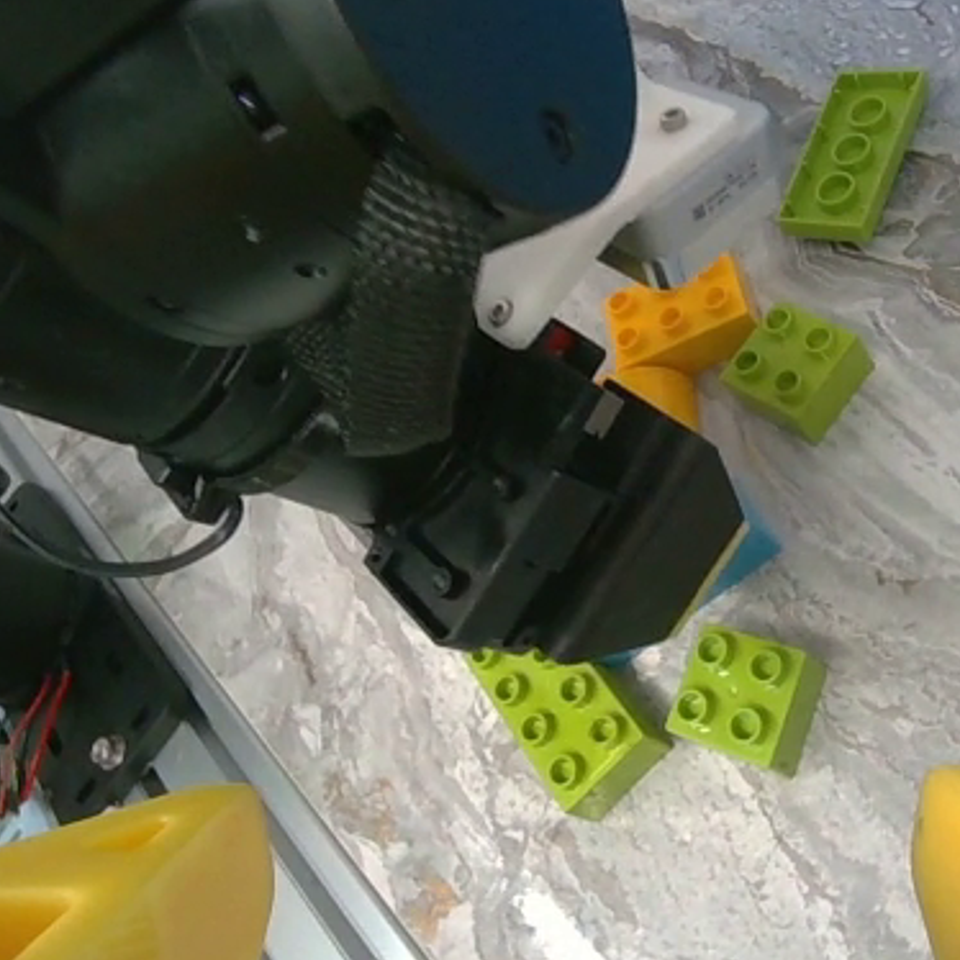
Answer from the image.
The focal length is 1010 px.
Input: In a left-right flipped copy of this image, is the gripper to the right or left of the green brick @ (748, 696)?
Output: right
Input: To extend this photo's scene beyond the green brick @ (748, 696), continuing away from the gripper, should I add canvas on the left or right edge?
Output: right
